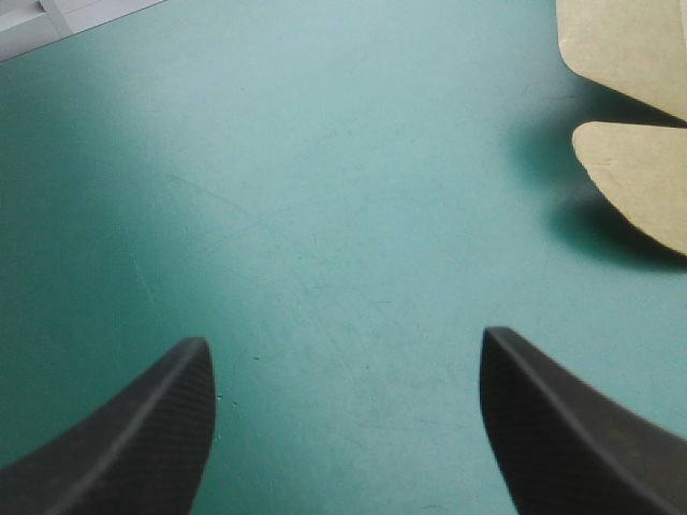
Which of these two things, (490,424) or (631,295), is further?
(631,295)

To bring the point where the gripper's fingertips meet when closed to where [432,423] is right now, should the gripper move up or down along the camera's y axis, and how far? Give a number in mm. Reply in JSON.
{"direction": "down", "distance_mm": 76}

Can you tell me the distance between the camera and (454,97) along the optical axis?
44.7 cm

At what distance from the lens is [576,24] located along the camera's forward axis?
0.37 metres

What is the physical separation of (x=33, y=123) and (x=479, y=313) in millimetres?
421

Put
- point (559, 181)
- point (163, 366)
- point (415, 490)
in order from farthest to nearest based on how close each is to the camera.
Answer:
point (559, 181) > point (415, 490) > point (163, 366)

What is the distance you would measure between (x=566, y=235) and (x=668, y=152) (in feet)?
0.31

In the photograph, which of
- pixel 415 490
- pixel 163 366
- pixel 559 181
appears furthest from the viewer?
pixel 559 181

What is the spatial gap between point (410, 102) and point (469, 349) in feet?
0.73

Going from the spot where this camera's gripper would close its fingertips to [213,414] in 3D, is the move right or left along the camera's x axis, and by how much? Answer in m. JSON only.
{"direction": "left", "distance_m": 0.030}

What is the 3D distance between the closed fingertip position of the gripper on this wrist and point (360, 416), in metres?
0.20

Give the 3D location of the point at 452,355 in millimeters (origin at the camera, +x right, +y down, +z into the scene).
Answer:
(68, 75, 320)

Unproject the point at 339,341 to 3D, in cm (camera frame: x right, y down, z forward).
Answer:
(0.0, 6.9, 33.2)

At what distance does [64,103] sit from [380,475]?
429mm

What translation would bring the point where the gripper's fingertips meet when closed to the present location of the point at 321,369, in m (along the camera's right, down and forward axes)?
(-0.012, 0.053, 0.203)

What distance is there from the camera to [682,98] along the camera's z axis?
1.316 ft

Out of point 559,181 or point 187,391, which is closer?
point 187,391

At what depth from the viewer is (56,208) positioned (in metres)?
0.42

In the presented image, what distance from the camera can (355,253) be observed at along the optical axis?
14.50 inches

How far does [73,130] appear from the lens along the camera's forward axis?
1.556 feet

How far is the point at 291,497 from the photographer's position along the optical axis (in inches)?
11.21

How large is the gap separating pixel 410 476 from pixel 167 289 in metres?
0.20

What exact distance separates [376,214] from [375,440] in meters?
0.16

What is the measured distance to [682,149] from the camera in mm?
377

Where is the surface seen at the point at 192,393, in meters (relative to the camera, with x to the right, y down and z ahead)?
(-0.029, 0.032, 0.105)

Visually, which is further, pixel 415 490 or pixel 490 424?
pixel 415 490

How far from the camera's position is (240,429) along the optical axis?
30.8cm
